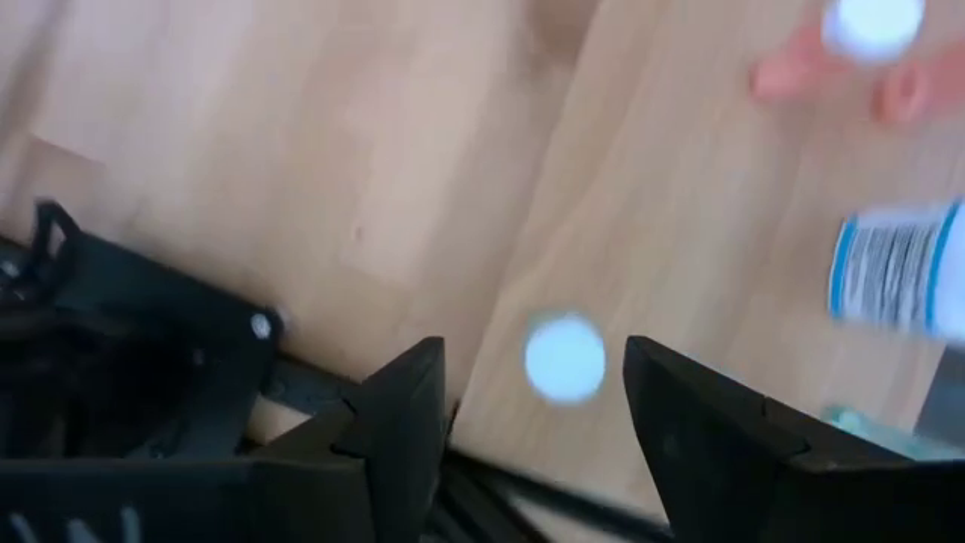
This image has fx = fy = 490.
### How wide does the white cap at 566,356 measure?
4 centimetres.

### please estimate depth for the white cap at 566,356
22 centimetres.

